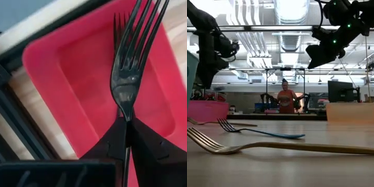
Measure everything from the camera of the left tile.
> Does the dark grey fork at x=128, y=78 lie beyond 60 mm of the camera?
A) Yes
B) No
A) Yes
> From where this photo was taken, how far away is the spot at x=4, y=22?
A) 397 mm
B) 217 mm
B) 217 mm
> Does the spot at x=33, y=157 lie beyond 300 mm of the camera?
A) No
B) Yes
A) No
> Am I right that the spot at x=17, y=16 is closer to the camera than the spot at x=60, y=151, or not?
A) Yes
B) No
A) Yes
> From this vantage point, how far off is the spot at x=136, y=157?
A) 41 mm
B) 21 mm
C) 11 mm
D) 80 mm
D) 80 mm
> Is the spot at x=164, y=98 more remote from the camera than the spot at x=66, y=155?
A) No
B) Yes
A) No
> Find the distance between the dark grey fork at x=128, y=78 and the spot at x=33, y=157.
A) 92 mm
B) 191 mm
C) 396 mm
B) 191 mm
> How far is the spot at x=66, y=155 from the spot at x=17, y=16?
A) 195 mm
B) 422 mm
A) 195 mm
